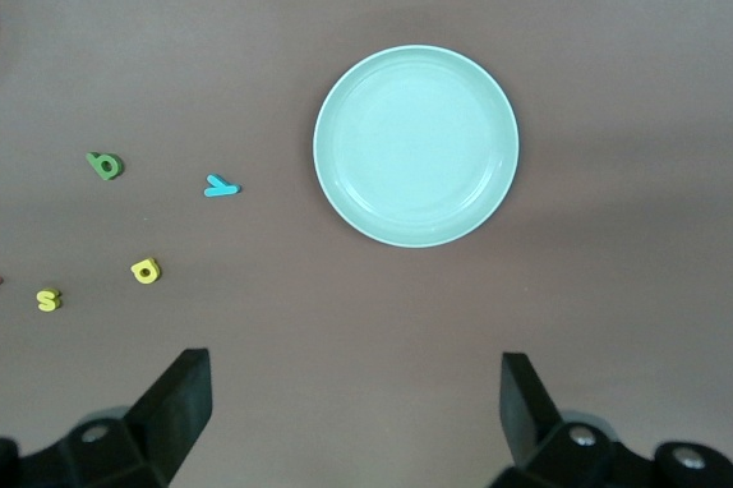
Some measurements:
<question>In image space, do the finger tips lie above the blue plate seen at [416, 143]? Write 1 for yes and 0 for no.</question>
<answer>0</answer>
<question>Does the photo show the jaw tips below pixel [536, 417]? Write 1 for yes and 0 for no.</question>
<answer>0</answer>
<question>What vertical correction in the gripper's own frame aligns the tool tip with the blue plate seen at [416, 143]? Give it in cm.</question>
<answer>6.0 up</answer>
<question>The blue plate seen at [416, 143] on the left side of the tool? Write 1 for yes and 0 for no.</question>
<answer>0</answer>
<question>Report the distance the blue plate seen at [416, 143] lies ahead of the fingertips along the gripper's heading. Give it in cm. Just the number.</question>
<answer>34.3</answer>
